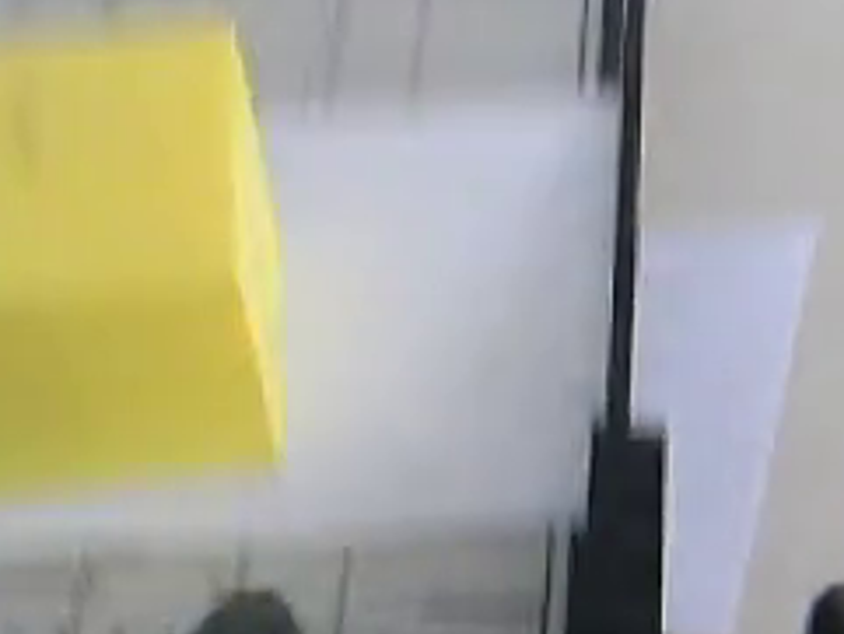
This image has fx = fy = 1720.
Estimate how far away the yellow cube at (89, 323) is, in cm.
33.1
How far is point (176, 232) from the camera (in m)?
0.304
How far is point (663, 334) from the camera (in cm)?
40.7
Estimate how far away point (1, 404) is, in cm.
31.7
